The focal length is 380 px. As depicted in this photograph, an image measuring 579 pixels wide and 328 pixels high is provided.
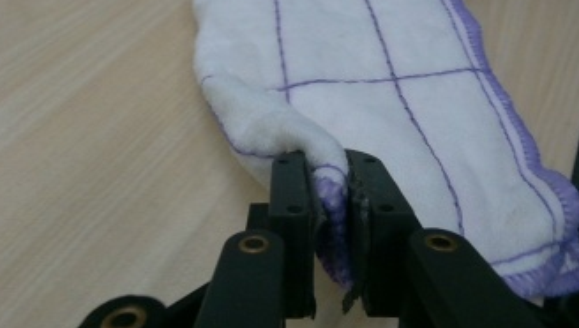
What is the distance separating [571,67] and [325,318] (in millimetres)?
170

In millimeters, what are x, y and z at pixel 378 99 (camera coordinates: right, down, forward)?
(36, -26, 155)

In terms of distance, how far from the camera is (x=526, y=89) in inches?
6.86

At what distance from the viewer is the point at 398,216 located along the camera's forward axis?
0.249ft

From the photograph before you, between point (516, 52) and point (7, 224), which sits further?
point (516, 52)

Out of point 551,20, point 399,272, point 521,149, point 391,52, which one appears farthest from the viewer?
point 551,20

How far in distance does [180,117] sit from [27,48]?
0.083m

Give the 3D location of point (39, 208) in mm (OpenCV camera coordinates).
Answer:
(-86, 16, 132)

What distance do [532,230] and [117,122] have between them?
15.2cm

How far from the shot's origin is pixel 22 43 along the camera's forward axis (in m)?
0.173

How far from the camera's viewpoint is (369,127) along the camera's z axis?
14.1cm

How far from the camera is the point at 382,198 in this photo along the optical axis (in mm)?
82

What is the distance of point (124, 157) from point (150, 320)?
0.329ft

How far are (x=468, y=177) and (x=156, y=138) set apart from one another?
0.380 ft

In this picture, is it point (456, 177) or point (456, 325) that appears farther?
point (456, 177)

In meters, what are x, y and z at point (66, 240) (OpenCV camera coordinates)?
(-0.074, 0.025, 0.127)

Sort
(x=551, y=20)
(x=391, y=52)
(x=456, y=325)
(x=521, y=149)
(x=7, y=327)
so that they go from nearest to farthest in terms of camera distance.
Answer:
1. (x=456, y=325)
2. (x=7, y=327)
3. (x=521, y=149)
4. (x=391, y=52)
5. (x=551, y=20)

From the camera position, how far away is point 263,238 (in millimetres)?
71

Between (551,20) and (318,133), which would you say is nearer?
(318,133)

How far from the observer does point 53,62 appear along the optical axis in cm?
16.8

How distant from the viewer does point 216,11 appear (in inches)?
6.74

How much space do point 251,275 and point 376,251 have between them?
0.028 metres

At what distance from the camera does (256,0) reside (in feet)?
0.575
